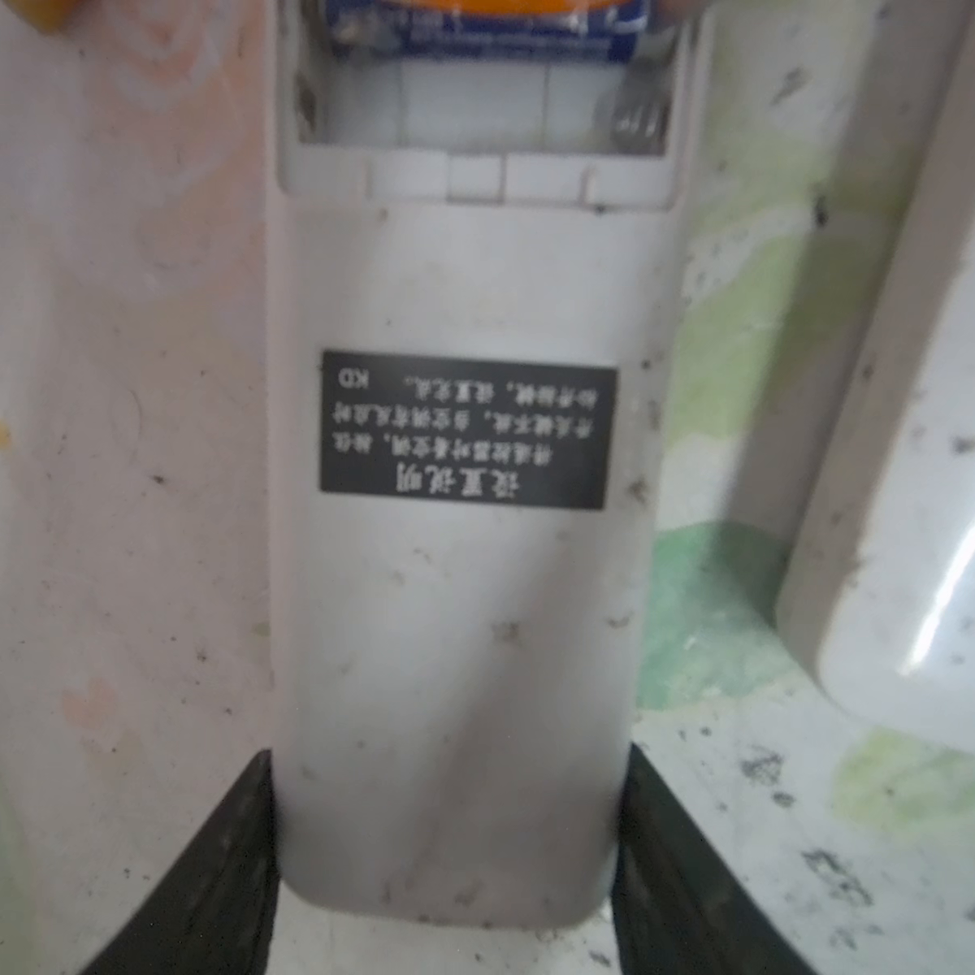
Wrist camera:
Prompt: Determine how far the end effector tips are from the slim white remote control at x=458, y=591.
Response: 4.1 centimeters

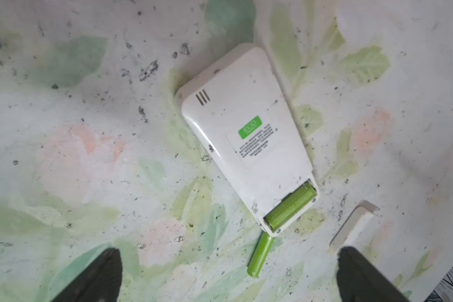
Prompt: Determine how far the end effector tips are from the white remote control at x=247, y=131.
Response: 7.3 centimeters

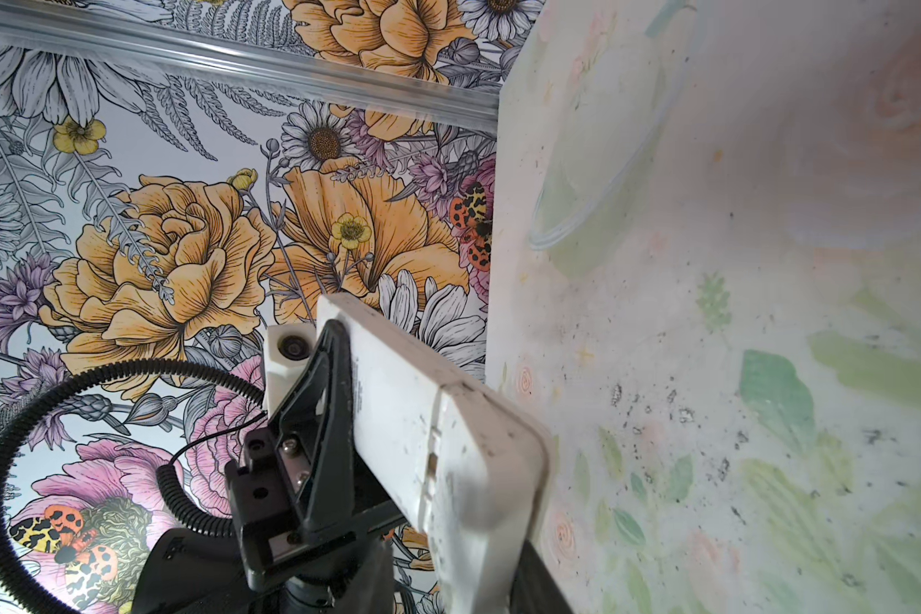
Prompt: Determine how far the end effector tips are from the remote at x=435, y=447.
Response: 3.0 centimeters

